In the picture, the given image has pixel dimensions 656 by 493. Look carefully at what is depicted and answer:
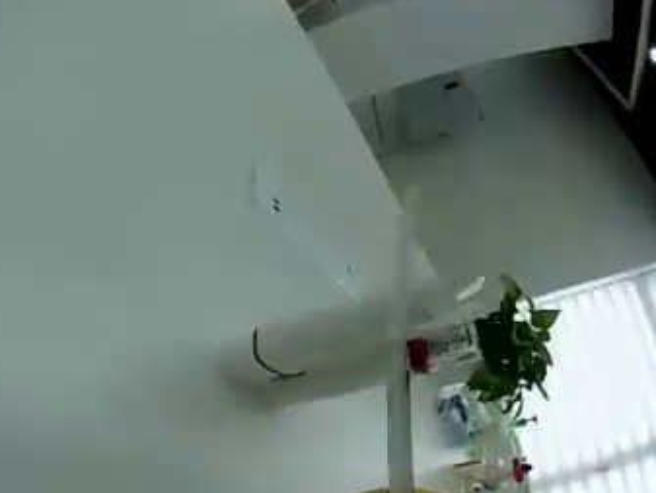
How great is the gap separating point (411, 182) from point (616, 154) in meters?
1.649

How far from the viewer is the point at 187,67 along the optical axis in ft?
1.127

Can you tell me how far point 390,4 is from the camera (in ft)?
7.317

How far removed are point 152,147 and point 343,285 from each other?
1.180 feet

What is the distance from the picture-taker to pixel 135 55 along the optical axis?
0.895ft

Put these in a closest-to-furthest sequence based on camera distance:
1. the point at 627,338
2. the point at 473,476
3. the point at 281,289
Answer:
the point at 281,289 → the point at 473,476 → the point at 627,338

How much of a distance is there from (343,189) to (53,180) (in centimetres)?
58.6

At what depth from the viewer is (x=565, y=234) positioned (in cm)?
248.1

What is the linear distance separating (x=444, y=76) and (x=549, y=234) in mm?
1738

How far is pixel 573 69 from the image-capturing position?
3.030m

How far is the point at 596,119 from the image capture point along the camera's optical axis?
2.740m

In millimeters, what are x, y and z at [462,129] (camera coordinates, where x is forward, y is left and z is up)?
(3119, -1048, 970)

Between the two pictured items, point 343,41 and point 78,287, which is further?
point 343,41

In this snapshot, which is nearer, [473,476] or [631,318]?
[473,476]

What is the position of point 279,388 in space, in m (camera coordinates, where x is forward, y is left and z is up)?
(0.284, 0.037, -0.101)

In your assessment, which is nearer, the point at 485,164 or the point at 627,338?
the point at 627,338

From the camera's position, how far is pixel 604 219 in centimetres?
240.8

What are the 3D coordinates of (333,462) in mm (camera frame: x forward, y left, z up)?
(360, 0, -207)

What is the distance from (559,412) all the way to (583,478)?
45.8 centimetres

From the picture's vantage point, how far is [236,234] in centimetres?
34.8

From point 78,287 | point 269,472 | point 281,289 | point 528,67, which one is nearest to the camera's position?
point 78,287

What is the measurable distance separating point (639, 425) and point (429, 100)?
2972 mm

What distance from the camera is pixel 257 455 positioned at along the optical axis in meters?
0.265
